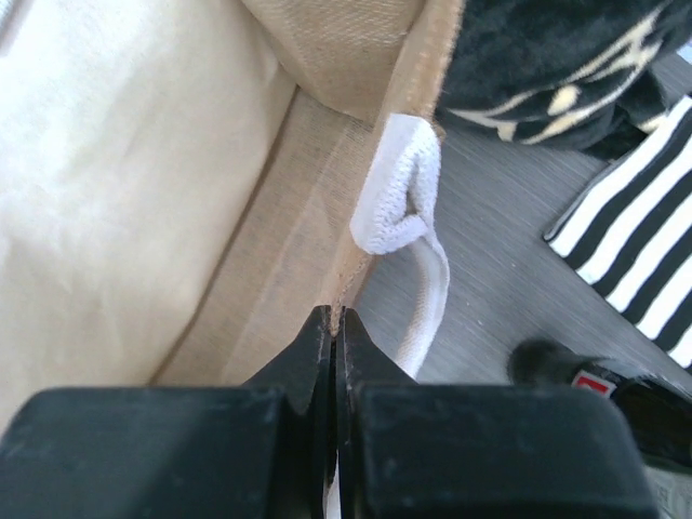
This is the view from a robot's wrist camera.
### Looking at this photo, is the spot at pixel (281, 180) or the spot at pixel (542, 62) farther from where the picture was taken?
spot at pixel (281, 180)

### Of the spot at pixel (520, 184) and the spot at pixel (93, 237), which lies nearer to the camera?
spot at pixel (93, 237)

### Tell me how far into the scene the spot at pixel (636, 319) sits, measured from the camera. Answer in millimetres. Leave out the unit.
393

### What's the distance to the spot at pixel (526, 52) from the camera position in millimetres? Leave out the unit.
254

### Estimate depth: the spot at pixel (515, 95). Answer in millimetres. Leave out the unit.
296

